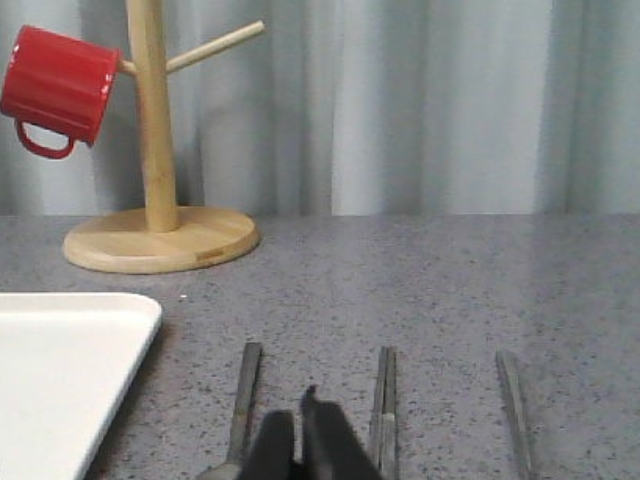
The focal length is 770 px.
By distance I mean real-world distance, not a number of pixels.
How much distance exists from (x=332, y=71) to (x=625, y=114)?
246 millimetres

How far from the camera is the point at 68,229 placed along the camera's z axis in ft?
2.099

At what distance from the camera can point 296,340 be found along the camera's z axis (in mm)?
428

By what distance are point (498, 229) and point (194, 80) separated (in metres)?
0.282

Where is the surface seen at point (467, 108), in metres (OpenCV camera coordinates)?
(0.124, -0.111, 0.658)

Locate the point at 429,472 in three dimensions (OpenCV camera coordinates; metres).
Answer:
(0.043, 0.093, 0.308)

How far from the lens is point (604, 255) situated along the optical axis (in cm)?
57.1

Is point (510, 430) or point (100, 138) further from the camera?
point (100, 138)

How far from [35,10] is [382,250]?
35.4 cm

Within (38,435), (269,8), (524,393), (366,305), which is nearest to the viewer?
(38,435)

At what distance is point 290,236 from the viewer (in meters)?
0.618

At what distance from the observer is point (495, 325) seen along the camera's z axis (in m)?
0.446

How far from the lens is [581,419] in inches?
13.68

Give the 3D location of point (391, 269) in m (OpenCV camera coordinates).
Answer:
(0.050, 0.021, 0.542)

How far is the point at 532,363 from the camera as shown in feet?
1.314

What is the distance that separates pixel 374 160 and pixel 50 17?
0.296m

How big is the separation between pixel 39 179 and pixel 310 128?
0.821 ft

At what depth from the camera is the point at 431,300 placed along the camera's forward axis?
1.587 feet

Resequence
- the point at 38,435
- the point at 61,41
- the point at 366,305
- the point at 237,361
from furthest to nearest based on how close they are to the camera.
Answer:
1. the point at 61,41
2. the point at 366,305
3. the point at 237,361
4. the point at 38,435

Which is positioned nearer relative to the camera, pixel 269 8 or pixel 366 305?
pixel 366 305

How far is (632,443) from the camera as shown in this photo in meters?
0.329

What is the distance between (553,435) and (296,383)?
12.1cm

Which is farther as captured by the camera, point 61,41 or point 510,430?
point 61,41
